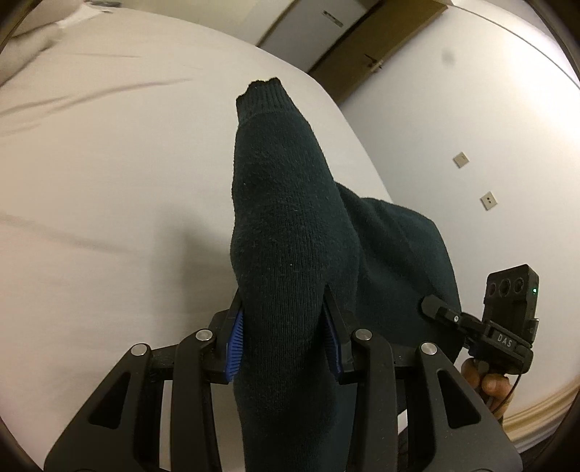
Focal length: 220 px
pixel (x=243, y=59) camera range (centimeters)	62.5
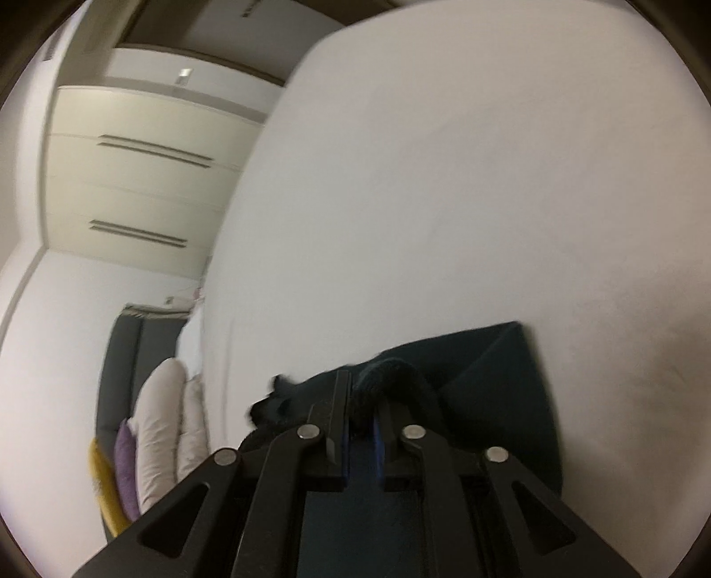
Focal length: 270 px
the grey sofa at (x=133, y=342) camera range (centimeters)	142.5
